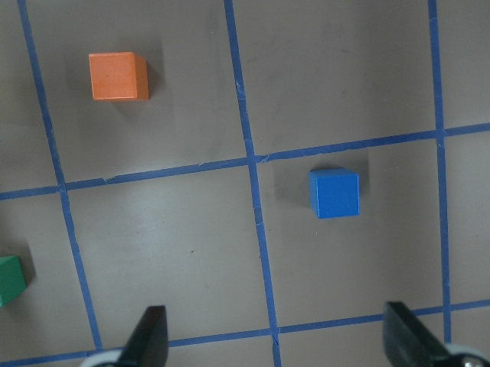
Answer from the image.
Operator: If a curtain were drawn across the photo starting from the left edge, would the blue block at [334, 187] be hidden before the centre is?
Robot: No.
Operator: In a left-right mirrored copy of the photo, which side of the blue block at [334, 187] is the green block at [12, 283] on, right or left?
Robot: Right.
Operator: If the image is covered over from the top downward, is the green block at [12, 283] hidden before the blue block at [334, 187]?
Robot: No.
